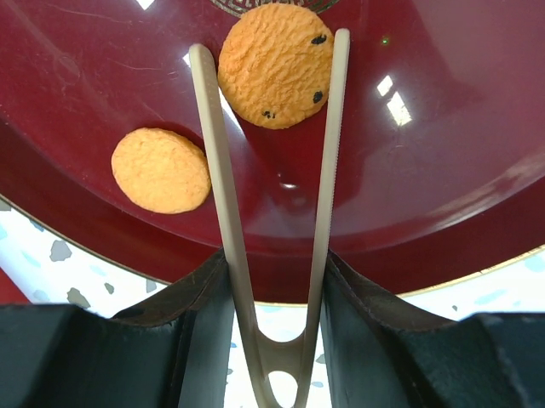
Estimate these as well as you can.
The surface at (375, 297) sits 88 mm from the camera.
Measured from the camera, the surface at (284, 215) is 155 mm away.
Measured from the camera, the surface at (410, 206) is 147 mm away.
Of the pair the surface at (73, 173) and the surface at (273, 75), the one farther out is the surface at (73, 173).
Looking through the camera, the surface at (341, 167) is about 140 mm away.
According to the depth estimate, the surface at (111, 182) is 155 mm from the camera.
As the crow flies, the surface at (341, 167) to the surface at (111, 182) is 105 mm.
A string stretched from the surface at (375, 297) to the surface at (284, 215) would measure 74 mm.
